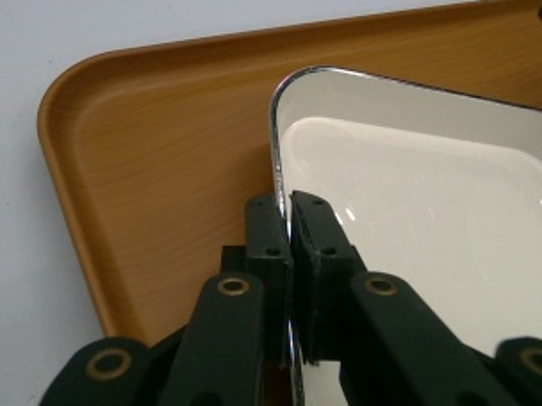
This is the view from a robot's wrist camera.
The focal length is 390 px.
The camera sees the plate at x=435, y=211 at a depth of 15.5 centimeters.
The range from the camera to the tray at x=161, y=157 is 13.5 centimeters.
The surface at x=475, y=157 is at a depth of 18.2 centimeters.
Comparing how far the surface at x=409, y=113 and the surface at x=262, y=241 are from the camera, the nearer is the surface at x=262, y=241.
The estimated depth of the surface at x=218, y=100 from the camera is 15.7 centimeters.
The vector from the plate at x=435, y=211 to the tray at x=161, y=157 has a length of 10.7 centimeters.
